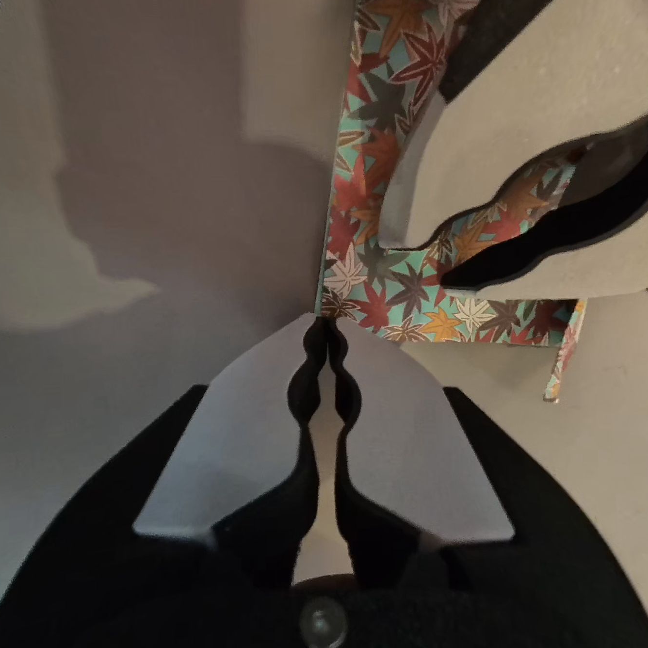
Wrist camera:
Operator: Tell me the distance from the viewpoint to the paper @ (396, 39). Tell me briefly.
Robot: Maybe 4.6 in.
Operator: ok so the spot at (114, 244) and the spot at (463, 510), which one is further away from the camera in this shot
Tell me briefly.
Robot: the spot at (114, 244)
Operator: What's the z-distance of the spot at (578, 218) from the camera? Tell me briefly.
Robot: Maybe 4.0 in.
Operator: how far apart the spot at (63, 211) and the paper @ (396, 39)
Tell me briefly.
Robot: Best guess: 4.3 in.
Operator: The spot at (167, 260): more than 10 in from the lens or not?
Robot: no
